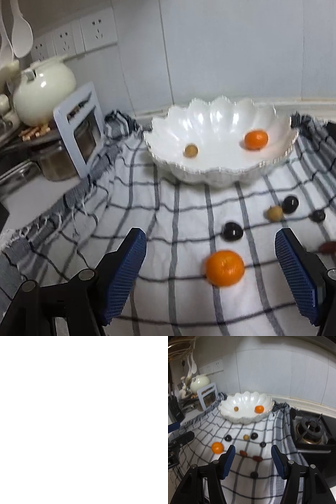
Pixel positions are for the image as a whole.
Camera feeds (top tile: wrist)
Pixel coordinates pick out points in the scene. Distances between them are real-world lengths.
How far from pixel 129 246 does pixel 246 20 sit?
508 millimetres

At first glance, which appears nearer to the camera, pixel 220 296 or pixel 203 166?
pixel 220 296

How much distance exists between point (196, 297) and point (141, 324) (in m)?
0.073

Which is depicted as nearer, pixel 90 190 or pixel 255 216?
pixel 255 216

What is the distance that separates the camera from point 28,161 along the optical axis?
1.493 ft

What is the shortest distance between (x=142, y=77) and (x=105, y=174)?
0.246m

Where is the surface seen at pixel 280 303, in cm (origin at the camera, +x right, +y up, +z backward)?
(11.7, -15.3, -18.7)

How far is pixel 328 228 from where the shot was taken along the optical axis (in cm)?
24.0

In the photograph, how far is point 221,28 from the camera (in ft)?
1.356

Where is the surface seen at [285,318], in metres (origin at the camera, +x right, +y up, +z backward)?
(0.118, -0.165, -0.170)

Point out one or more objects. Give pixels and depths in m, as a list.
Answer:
- checked cloth (177, 306): 0.216 m
- red date (330, 247): 0.208 m
- white scalloped bowl (220, 144): 0.448 m
- tangerine (255, 140): 0.390 m
- cream pot (43, 88): 0.373 m
- small tan fruit (191, 150): 0.416 m

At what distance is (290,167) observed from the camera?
34.8 cm

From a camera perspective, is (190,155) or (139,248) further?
(190,155)

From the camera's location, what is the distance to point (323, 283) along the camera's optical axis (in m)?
0.058

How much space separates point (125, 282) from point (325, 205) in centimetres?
32.1

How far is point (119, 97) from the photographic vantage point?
53.6 cm

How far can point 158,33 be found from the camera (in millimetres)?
434

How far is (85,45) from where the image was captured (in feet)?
1.480
